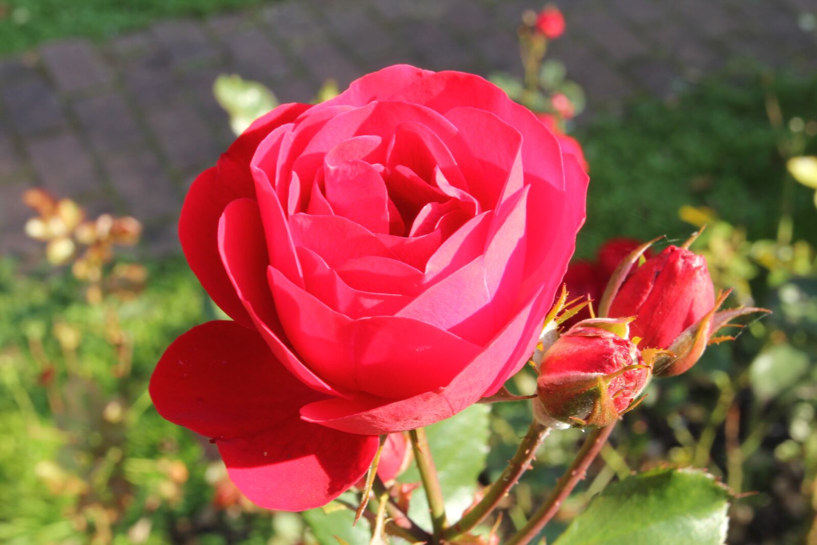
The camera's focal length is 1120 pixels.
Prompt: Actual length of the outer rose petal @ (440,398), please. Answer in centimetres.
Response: 4.7

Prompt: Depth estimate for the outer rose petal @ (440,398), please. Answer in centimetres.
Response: 19.1

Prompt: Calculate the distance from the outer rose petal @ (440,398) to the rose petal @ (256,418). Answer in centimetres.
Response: 4.1

